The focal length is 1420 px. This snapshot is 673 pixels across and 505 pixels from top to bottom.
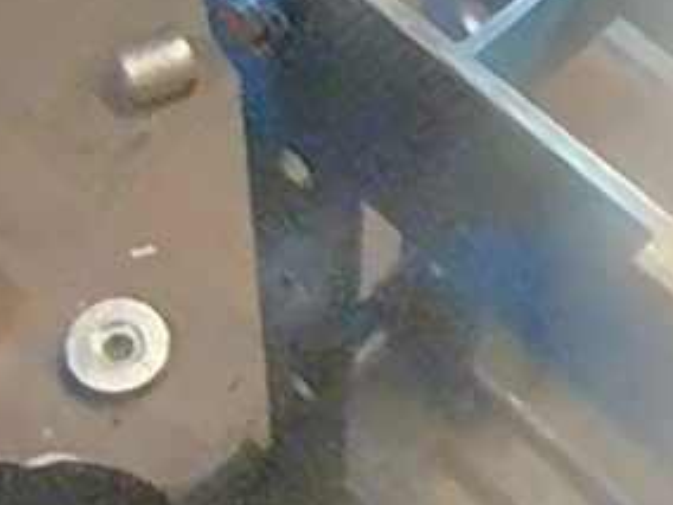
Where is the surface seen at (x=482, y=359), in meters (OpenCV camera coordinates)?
(0.100, 0.073, 0.967)

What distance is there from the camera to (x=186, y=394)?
1.02 metres

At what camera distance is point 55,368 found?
3.419 ft

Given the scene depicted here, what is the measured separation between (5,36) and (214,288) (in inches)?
11.83

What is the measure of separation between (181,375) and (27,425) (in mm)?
115

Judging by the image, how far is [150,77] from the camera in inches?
44.91

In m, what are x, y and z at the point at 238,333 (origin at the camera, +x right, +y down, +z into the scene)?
(-0.072, 0.059, 1.035)

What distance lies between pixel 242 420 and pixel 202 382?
40mm

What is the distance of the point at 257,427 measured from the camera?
3.353 feet

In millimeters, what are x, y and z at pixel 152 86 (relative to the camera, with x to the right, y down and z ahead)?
(-148, -133, 1141)

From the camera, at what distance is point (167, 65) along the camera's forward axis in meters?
1.14

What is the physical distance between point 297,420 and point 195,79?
1.082 feet

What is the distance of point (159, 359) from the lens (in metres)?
1.04

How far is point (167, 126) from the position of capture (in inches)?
44.59

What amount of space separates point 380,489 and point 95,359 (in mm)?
230

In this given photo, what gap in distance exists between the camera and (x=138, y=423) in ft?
3.34

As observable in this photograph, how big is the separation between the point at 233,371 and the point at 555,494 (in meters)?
0.25

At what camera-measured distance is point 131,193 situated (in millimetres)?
1116
